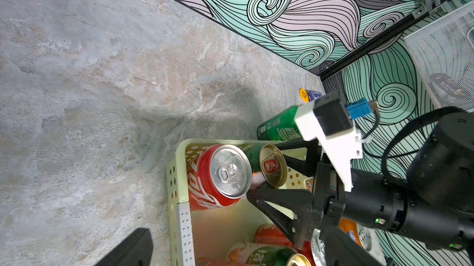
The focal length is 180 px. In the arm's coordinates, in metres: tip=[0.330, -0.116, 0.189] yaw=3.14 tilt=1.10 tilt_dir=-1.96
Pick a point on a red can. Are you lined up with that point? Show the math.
Red can: pixel (219, 169)
Spot straight below the gripper: (150, 238)
Gap right in the picture ≈ 0.027 m
Gap up in the picture ≈ 0.057 m
Picture right, in the arm's axes = (cos(yaw), sin(yaw)) = (cos(3.14), sin(3.14)) = (-1.000, 0.002)
Picture up, in the arm's axes = (-sin(yaw), cos(yaw)) = (-0.002, -1.000)
Move = gap right × picture right + gap up × picture up = 0.027 × (-1.000, 0.002) + 0.057 × (-0.002, -1.000) = (-0.027, -0.057) m
New position = tip + move = (0.330, -0.116) + (-0.027, -0.057) = (0.303, -0.173) m
Distance to move = √((-0.027)² + (-0.057)²) = 0.063 m
Lined up (within 0.02 m)? 0.063 ≥ 0.02, so no
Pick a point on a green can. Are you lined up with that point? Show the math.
Green can: pixel (266, 158)
Spot straight below the gripper: (150, 238)
Gap right in the picture ≈ 0.094 m
Gap up in the picture ≈ 0.083 m
Picture right, in the arm's axes = (cos(yaw), sin(yaw)) = (cos(3.14), sin(3.14)) = (-1.000, 0.002)
Picture up, in the arm's axes = (-sin(yaw), cos(yaw)) = (-0.002, -1.000)
Move = gap right × picture right + gap up × picture up = 0.094 × (-1.000, 0.002) + 0.083 × (-0.002, -1.000) = (-0.094, -0.083) m
New position = tip + move = (0.330, -0.116) + (-0.094, -0.083) = (0.236, -0.199) m
Distance to move = √((-0.094)² + (-0.083)²) = 0.125 m
Lined up (within 0.02 m)? 0.125 ≥ 0.02, so no
